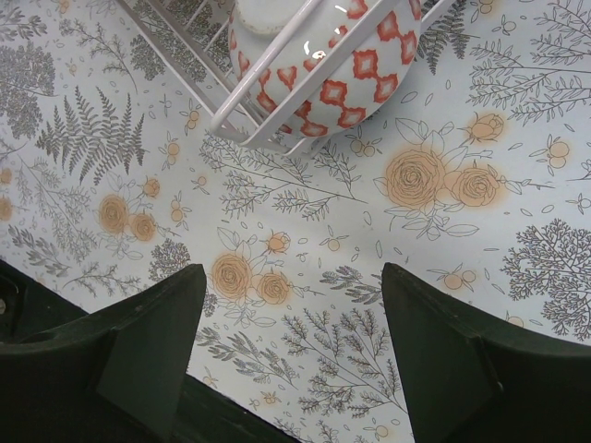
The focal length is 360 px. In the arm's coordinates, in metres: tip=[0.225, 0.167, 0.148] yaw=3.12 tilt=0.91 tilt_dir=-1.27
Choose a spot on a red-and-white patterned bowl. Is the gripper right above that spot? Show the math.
Red-and-white patterned bowl: pixel (364, 82)
Spot straight below the gripper: (361, 246)
Gap right in the picture ≈ 0.018 m
Gap up in the picture ≈ 0.092 m
Picture right, in the arm's axes = (cos(yaw), sin(yaw)) = (cos(3.12), sin(3.12)) = (-1.000, 0.022)
Picture up, in the arm's axes = (-sin(yaw), cos(yaw)) = (-0.022, -1.000)
Move = gap right * picture right + gap up * picture up = 0.018 * (-1.000, 0.022) + 0.092 * (-0.022, -1.000) = (-0.020, -0.092) m
Goal = tip + move = (0.225, 0.167) + (-0.020, -0.092) = (0.205, 0.075) m
Distance to move = sqrt((-0.020)^2 + (-0.092)^2) = 0.094 m
Lined up (within 0.02 m)? 0.094 >= 0.02, so no
